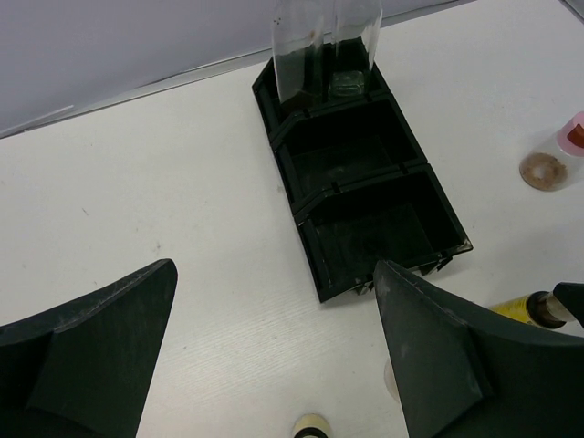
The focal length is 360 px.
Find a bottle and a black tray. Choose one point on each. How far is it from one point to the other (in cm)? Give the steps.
Bottle: pixel (298, 18), depth ≈ 39.0 cm
Black tray: pixel (396, 216), depth ≈ 49.3 cm
Difference across the image ≈ 25.6 cm
Depth difference = 49.3 − 39.0 = 10.3 cm
Total distance = √(difference across the image² + depth difference²) = √(25.6² + 10.3²) = 27.6 cm
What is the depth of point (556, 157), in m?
0.455
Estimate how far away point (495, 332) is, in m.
0.070
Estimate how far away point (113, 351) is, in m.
0.098
